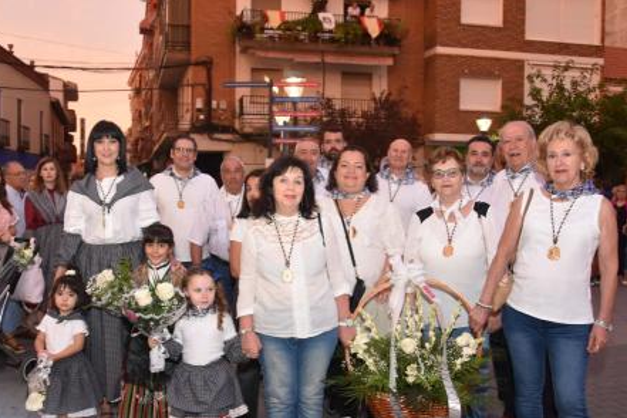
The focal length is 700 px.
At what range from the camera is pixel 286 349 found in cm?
430

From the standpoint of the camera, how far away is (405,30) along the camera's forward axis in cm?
2797

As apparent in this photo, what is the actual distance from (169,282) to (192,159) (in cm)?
202

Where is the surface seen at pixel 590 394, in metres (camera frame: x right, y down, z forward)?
(2.59, 1.74, 6.63)

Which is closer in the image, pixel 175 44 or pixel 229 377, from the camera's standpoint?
pixel 229 377

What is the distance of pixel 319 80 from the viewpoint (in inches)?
1095

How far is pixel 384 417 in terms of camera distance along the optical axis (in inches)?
160

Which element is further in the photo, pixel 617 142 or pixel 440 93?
pixel 440 93

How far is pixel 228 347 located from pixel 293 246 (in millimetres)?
888

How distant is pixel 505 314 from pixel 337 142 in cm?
278

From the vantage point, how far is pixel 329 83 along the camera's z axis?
91.9 feet

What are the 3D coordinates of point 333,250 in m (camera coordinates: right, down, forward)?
(0.12, 0.26, 4.43)

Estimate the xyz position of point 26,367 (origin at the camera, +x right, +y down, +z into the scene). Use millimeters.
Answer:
(-2797, 1543, 6672)

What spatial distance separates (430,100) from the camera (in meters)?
28.6

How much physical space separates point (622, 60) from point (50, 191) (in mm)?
31280

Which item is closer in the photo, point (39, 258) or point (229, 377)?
point (229, 377)

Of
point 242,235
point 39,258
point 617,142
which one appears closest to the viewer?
point 242,235

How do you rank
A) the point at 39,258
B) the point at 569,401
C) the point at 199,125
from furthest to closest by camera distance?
the point at 199,125, the point at 39,258, the point at 569,401

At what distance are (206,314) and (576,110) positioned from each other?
19975 mm

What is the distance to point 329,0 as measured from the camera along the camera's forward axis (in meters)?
28.2

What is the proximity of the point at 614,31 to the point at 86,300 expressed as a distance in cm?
4035

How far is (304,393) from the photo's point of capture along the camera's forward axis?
433 cm

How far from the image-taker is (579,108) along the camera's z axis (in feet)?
72.8
